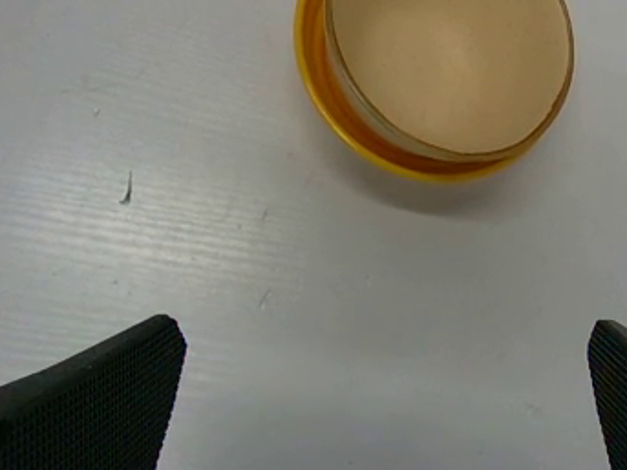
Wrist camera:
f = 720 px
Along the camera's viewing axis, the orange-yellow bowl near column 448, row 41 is 13.7 in out.
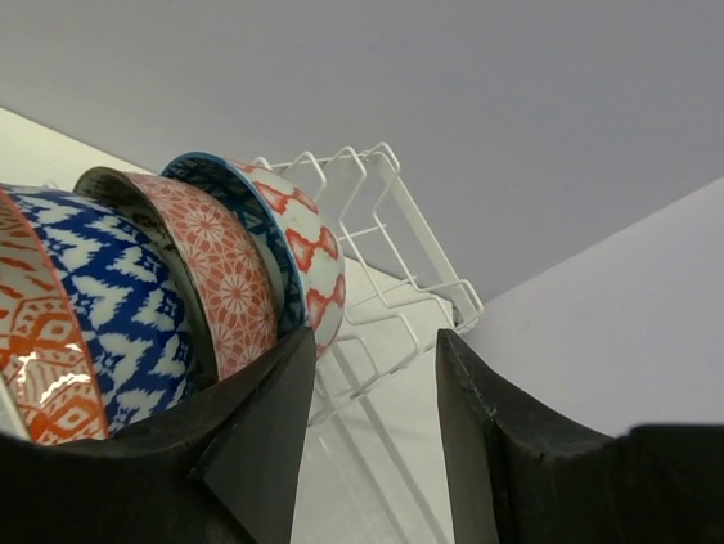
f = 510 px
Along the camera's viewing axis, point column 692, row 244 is 20.2 in out.
